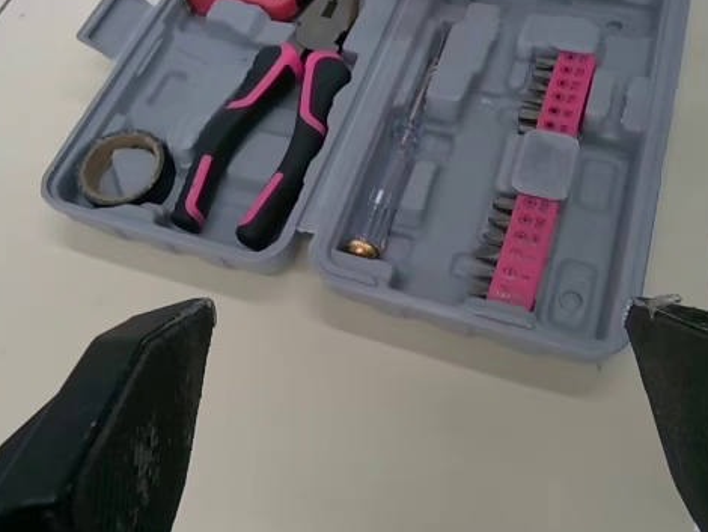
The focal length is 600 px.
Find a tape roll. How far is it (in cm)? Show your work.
Pixel: (98, 160)
Edges: (78, 170), (173, 164)
Apparent span = √((173 − 78)² + (170 − 164)²) = 95 px
True span ≈ 4.2 cm
Distance = focal length × true span / apparent span = 600 × 4.2 / 95 = 26.5 cm
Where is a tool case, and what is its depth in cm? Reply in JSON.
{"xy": [515, 2], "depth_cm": 28.2}
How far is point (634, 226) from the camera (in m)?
0.218
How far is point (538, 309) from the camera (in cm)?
21.6
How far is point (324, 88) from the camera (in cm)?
26.2
